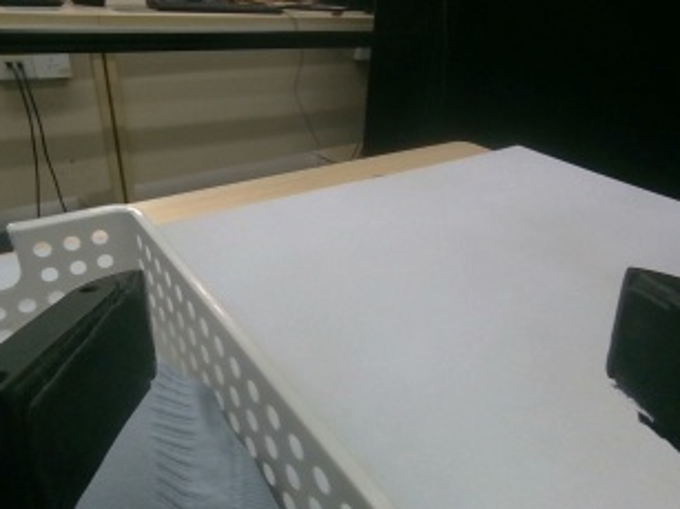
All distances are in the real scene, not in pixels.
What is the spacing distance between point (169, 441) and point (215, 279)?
0.199 m

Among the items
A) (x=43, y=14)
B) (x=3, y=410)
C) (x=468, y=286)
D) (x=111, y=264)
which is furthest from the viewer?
(x=43, y=14)

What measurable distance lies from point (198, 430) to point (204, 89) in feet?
4.932

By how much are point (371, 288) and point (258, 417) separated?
0.660ft

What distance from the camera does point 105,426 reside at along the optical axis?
74 mm

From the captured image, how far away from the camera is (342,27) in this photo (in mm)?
1503

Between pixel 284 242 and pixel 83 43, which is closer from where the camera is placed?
pixel 284 242

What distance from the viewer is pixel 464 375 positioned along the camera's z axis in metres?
0.298

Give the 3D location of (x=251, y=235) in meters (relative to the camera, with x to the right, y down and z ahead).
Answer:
(-0.079, -0.017, 0.427)

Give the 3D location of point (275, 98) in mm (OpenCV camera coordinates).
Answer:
(-229, -556, 1702)

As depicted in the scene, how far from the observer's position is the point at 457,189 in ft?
1.867

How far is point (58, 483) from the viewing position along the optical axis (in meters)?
0.061

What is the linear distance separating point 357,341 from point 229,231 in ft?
0.587

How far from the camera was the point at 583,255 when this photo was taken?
448mm

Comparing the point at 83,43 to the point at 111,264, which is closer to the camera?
the point at 111,264

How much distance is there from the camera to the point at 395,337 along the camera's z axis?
1.059ft

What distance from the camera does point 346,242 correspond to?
1.413 ft

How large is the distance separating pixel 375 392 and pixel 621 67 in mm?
782

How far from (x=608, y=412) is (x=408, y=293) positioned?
0.150m

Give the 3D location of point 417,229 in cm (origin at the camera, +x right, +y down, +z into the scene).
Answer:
(7.5, -2.5, 46.7)

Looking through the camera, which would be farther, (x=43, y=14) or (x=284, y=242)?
(x=43, y=14)

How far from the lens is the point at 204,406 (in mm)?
194

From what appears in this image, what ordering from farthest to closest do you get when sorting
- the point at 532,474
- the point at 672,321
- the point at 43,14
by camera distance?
the point at 43,14
the point at 532,474
the point at 672,321
